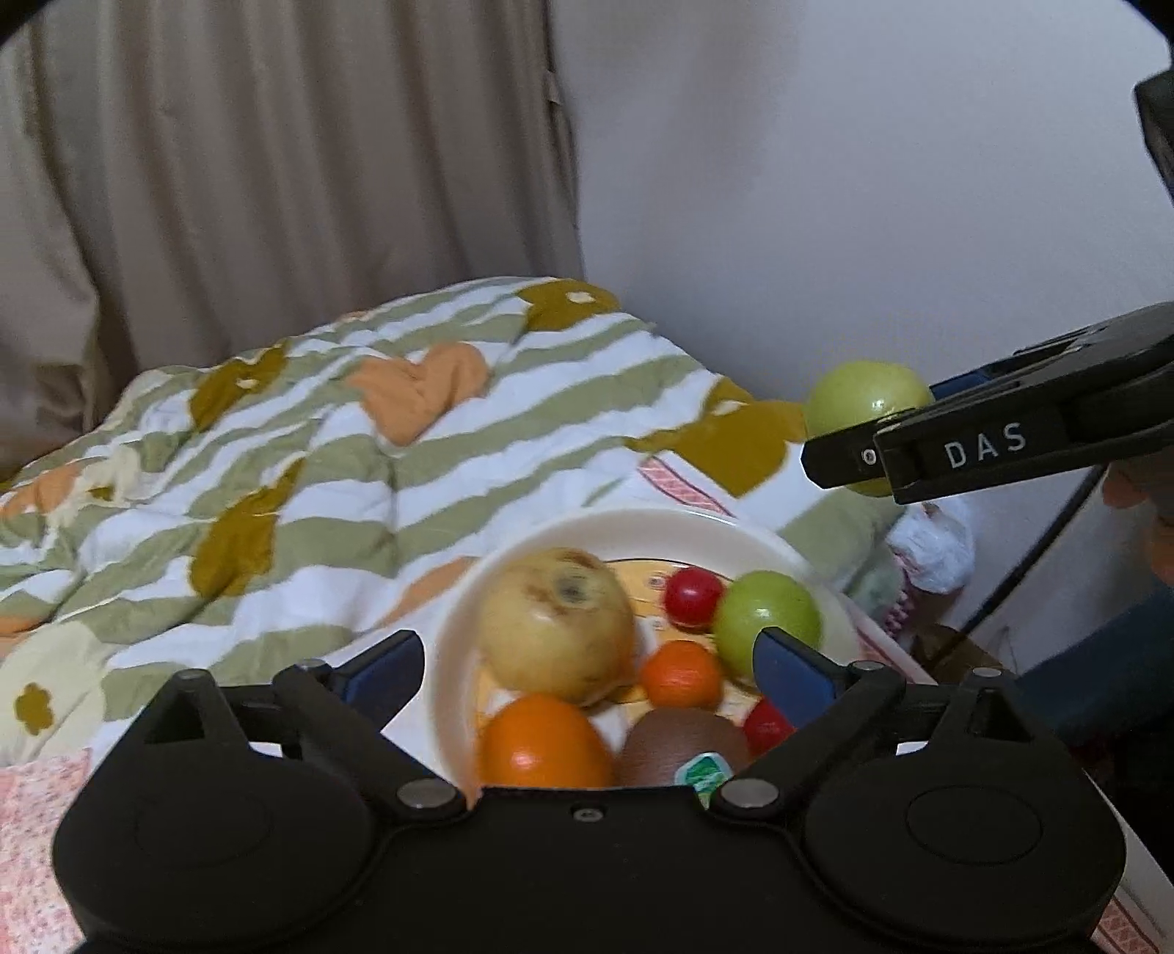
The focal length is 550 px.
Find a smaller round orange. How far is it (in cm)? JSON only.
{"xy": [682, 674], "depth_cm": 22.2}
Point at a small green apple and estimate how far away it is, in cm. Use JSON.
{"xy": [764, 597], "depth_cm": 22.7}
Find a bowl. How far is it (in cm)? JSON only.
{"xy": [698, 538], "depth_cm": 29.3}
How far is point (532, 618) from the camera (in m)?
0.213
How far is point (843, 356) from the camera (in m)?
0.744
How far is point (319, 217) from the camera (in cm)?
97.2
